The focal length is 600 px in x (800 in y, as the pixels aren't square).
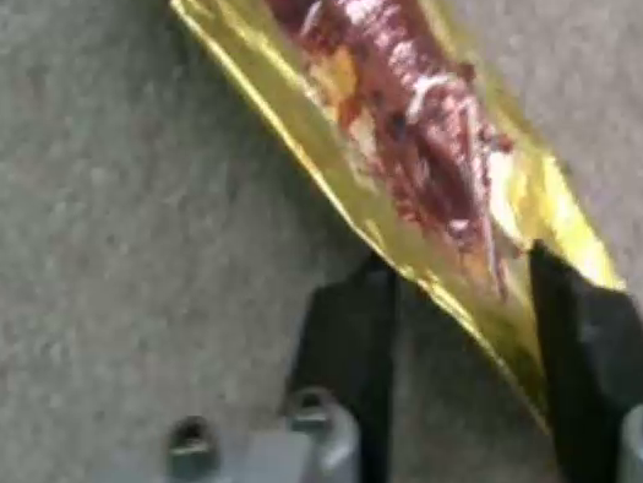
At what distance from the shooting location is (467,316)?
0.12m

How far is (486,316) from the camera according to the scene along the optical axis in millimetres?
122

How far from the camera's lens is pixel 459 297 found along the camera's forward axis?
0.12m

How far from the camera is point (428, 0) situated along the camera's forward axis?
0.13m

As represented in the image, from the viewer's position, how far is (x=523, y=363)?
0.405 feet

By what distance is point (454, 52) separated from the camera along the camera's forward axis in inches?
5.04

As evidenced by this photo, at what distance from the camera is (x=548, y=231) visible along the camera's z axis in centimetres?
12.5

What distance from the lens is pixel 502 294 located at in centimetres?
12.1
